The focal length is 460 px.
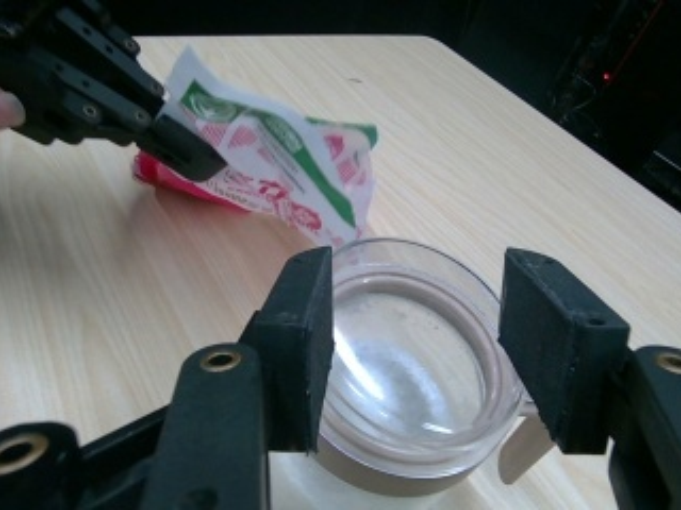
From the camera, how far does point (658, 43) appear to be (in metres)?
1.556

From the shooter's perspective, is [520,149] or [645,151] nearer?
[520,149]

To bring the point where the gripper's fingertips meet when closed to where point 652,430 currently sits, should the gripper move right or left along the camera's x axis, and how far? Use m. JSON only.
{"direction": "right", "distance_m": 0.022}

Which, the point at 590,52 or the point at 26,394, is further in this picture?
the point at 590,52

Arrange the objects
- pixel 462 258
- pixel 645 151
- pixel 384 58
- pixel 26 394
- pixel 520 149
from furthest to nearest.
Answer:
pixel 645 151 → pixel 384 58 → pixel 520 149 → pixel 462 258 → pixel 26 394

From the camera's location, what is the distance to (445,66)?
59.2cm

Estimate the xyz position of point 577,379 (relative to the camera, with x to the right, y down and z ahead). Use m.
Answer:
(0.038, 0.020, 0.070)

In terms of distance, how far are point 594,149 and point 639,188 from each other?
5.111ft

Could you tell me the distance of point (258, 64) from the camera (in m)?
0.474

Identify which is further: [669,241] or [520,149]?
[520,149]

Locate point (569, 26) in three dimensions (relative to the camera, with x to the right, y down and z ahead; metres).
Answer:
(0.688, -0.689, 1.330)

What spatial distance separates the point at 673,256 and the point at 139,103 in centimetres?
44.3

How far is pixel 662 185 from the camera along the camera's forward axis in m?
1.797

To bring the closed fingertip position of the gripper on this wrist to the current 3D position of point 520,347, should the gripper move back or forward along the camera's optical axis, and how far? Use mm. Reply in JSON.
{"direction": "back", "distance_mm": 21}

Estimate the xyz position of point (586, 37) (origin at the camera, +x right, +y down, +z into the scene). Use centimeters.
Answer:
(90.9, -80.8, 162.9)

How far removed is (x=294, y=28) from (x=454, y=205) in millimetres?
1182

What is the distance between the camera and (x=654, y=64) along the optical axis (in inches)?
60.92

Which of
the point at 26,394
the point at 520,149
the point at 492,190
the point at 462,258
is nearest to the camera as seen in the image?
the point at 26,394

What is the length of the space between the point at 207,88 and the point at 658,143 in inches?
62.63

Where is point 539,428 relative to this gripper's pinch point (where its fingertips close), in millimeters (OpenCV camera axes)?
(59, 61, 62)

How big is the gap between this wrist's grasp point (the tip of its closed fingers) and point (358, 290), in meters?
0.062

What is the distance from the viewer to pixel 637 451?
0.208 ft

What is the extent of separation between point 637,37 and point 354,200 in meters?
1.951

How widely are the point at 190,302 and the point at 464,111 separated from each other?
0.383 m

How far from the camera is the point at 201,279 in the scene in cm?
27.2

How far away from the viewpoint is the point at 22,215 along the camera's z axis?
27.9 cm

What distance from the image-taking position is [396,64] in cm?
55.7
